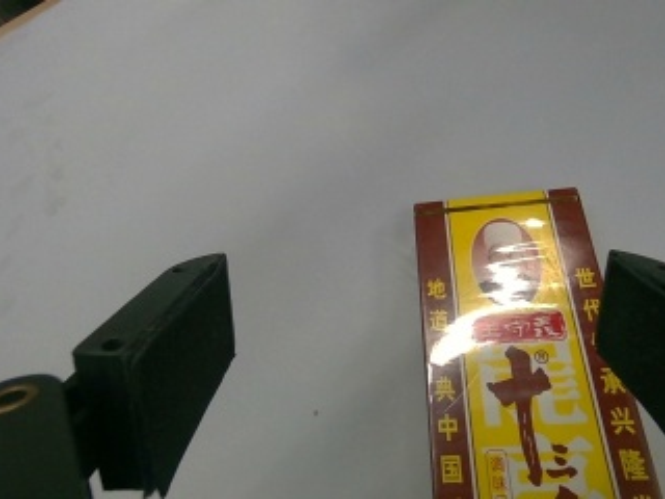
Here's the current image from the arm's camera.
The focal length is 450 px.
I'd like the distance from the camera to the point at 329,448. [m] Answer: 0.153 meters or so.
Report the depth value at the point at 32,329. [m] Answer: Maybe 0.206 meters.
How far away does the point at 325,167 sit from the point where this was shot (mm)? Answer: Depth: 211 millimeters.
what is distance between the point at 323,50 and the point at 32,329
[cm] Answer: The distance is about 19.7 centimeters.
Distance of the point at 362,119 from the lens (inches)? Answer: Depth: 8.7 inches.
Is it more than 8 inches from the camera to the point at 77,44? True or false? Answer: True.
